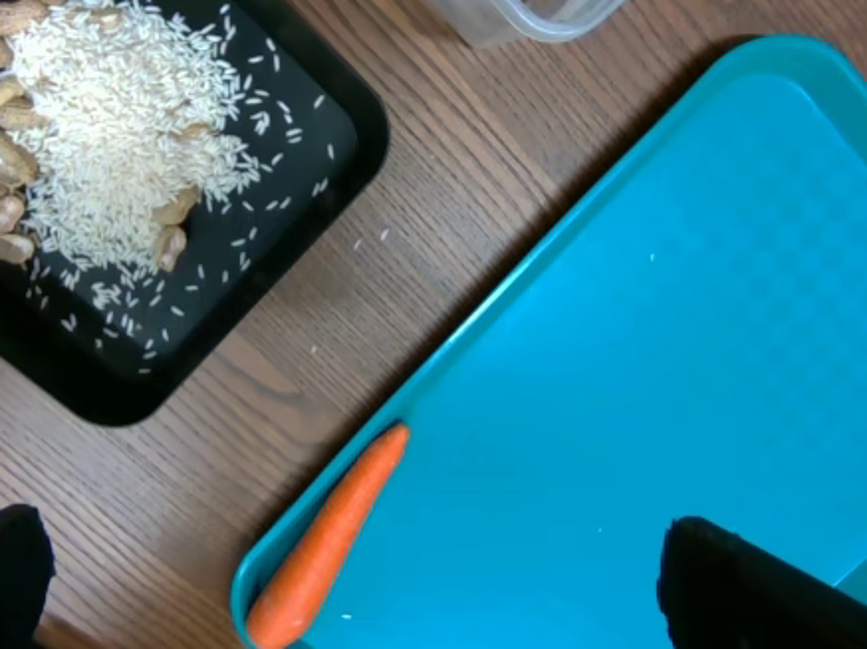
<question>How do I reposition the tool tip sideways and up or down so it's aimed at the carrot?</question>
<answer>3.3 centimetres to the left, 19.9 centimetres down</answer>
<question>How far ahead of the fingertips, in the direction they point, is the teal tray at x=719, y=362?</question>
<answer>22.4 centimetres</answer>
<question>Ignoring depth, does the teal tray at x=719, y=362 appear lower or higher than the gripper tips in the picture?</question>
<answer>Higher</answer>
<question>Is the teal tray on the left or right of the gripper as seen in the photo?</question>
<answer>Right</answer>
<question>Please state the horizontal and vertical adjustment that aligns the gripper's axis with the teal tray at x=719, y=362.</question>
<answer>19.3 centimetres to the right, 10.1 centimetres down</answer>
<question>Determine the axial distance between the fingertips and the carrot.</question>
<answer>15.5 centimetres</answer>
